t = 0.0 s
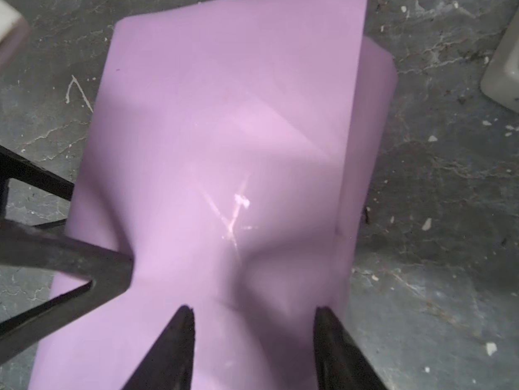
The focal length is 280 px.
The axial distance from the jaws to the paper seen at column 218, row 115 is 4.7 centimetres.
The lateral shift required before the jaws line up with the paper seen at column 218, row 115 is 1.4 centimetres to the left.
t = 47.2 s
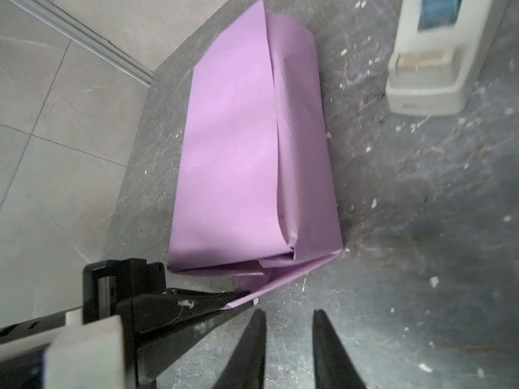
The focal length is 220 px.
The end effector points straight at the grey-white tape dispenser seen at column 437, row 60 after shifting 8.9 centimetres to the right and 9.6 centimetres up.
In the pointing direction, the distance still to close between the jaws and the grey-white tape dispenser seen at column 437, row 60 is 8.6 centimetres.
